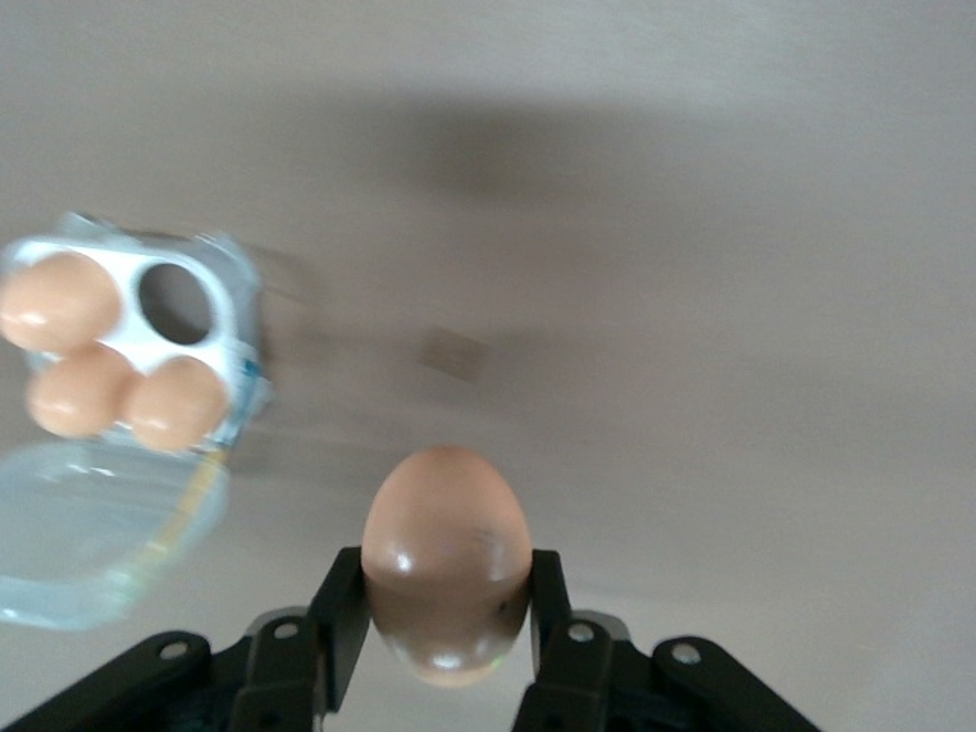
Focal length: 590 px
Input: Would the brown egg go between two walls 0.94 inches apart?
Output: no
